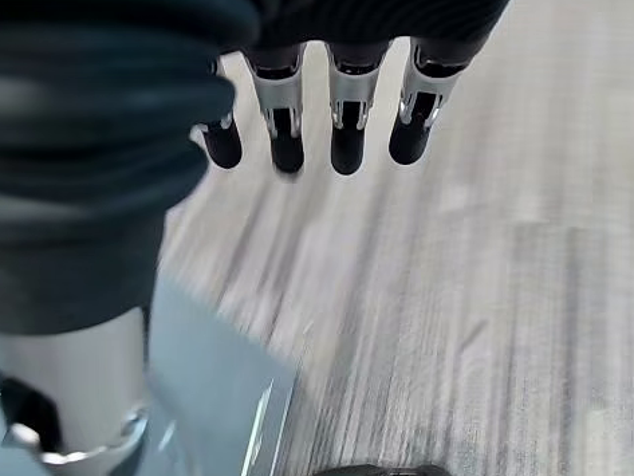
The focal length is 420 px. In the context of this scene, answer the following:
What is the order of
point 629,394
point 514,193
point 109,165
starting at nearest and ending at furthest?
point 109,165, point 629,394, point 514,193

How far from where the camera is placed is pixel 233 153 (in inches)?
6.63

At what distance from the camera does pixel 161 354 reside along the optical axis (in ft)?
0.80

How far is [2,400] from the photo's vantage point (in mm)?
64

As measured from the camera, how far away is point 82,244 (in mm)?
53

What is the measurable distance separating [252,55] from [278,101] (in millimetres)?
45

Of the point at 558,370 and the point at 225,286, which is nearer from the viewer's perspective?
the point at 558,370

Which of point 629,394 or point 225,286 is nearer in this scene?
point 629,394

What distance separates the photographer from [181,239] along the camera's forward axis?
28.60 inches

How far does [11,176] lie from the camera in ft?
0.16

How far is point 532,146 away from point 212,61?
0.72 m

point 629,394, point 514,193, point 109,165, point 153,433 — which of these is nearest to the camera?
point 109,165

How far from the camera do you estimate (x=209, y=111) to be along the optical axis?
2.60 inches

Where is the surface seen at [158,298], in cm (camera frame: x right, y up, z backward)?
(-9.3, -3.5, -24.5)

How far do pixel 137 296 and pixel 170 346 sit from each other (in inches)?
8.13

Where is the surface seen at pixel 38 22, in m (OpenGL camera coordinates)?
(-0.027, 0.021, -0.043)

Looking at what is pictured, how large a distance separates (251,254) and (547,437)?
1.575ft

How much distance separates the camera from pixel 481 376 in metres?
0.54

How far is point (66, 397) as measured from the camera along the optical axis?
2.46 inches

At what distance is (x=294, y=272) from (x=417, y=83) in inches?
21.36

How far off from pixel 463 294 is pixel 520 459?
214 mm

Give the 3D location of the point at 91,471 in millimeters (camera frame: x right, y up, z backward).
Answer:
(-41, -43, -74)

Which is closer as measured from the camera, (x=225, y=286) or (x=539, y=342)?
(x=539, y=342)
